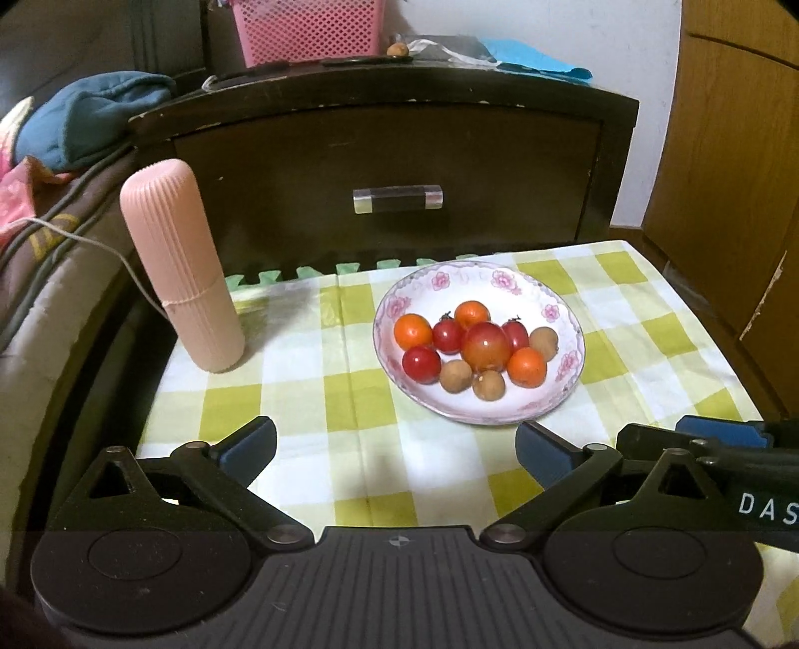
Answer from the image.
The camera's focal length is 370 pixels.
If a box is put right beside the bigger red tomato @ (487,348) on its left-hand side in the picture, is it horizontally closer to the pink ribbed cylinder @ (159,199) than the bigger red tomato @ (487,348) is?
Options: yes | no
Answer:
yes
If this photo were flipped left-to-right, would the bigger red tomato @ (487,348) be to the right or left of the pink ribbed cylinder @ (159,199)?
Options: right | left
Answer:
left
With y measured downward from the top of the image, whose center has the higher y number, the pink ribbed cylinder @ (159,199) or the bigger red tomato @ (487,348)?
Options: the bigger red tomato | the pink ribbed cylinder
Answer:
the bigger red tomato
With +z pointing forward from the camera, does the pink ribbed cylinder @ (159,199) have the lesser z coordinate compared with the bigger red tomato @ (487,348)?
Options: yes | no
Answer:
yes
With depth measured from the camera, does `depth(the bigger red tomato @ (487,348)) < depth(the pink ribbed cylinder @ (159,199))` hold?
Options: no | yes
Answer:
no
